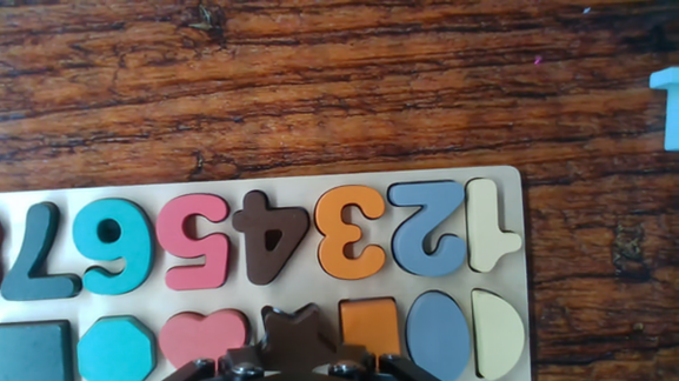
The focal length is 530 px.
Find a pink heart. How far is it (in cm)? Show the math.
Position in the image: (197, 335)
Edges: (159, 344), (247, 327)
Size in pixels = √((247 − 159)² + (344 − 327)²) = 90 px
True size ≈ 4.1 cm
Distance = focal length × true size / size in pixels = 530 × 4.1 / 90 = 24.1 cm
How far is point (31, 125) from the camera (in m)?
0.259
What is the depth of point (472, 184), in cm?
25.7
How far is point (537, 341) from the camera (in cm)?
27.7
